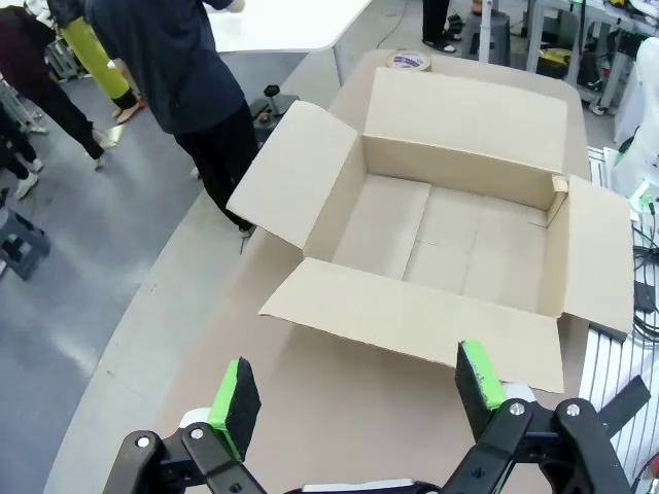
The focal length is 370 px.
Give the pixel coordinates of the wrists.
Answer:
(212,461)

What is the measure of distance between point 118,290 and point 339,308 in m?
1.580

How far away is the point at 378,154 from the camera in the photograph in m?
0.649

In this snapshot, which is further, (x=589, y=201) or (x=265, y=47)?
(x=265, y=47)

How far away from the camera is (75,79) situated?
3.201 meters

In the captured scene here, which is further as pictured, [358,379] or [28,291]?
[28,291]

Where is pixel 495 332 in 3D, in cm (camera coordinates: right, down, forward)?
(20.2, 9.0, 39.5)

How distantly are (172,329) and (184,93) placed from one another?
3.252ft

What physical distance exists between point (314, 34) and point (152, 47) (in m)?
0.588

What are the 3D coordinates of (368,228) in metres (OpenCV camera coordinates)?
(0.082, -0.046, 0.655)

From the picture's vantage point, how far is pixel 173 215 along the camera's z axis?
6.120 ft

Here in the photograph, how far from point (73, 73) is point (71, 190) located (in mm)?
2105

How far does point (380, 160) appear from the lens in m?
0.656

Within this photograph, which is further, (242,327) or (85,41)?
(85,41)

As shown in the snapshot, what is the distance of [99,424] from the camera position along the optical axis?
4.201ft

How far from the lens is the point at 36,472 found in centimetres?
113.8

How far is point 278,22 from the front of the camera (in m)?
1.266

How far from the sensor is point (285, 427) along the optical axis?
48.2 cm
